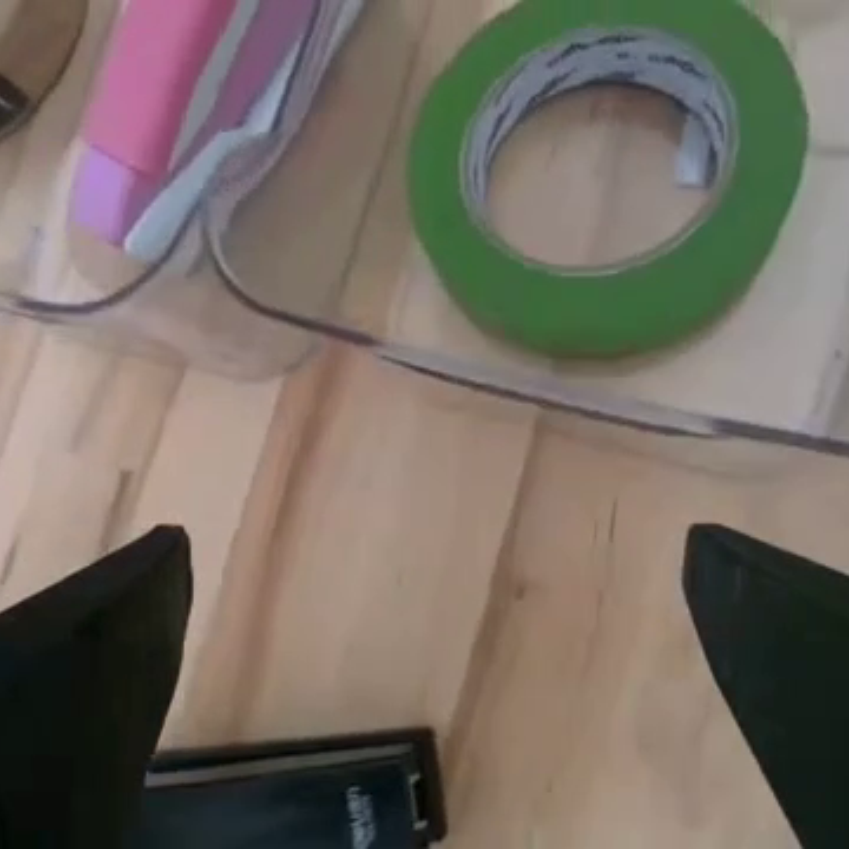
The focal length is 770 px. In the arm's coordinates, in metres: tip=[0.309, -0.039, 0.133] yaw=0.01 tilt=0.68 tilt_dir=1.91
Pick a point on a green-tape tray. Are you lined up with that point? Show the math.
Green-tape tray: pixel (609, 166)
Going straight down, the gripper lands at: (526, 613)
Gap right in the image ~ 0.037 m
Gap up in the image ~ 0.143 m
Image right, in the arm's axes = (cos(yaw), sin(yaw)) = (cos(0.01), sin(0.01)) = (1.000, 0.010)
Image up, in the arm's axes = (-sin(yaw), cos(yaw)) = (-0.010, 1.000)
Move = gap right * image right + gap up * image up = 0.037 * (1.000, 0.010) + 0.143 * (-0.010, 1.000) = (0.036, 0.143) m
Target = tip + move = (0.309, -0.039) + (0.036, 0.143) = (0.345, 0.104) m
Length of the move = sqrt(0.036**2 + 0.143**2) = 0.147 m
Lined up (within 0.02 m)? 0.147 >= 0.02, so no
